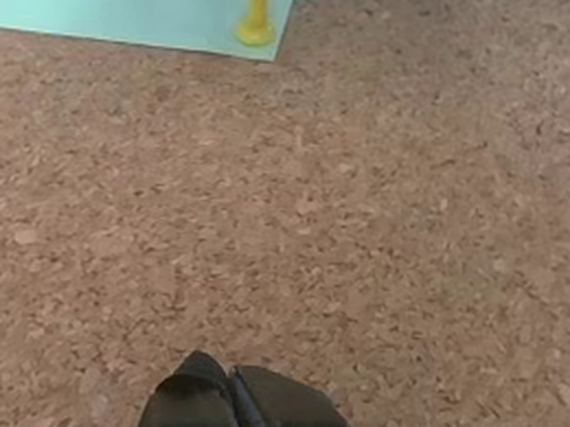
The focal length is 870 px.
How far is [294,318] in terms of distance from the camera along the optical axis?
12.1cm

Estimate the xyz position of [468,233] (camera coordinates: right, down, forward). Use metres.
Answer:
(0.027, 0.003, 0.137)

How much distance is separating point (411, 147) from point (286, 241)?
0.107 ft

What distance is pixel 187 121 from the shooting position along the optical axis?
0.503 feet

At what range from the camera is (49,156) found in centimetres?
14.3

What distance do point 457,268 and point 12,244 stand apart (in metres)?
0.066

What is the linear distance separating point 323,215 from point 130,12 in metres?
0.071

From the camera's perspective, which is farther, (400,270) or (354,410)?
(400,270)

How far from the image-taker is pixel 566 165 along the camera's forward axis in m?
0.152

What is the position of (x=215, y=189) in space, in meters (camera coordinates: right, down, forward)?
(-0.011, -0.004, 0.140)

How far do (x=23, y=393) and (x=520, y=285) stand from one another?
0.072 meters

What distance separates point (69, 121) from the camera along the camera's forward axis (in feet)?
0.494

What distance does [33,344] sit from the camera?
0.366 feet

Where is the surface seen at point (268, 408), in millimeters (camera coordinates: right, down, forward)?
(-2, 19, 85)

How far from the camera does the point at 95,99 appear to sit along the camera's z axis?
0.156 meters

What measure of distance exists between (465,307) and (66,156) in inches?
2.67

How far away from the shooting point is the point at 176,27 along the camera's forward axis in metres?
0.177

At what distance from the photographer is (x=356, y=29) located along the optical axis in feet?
0.594
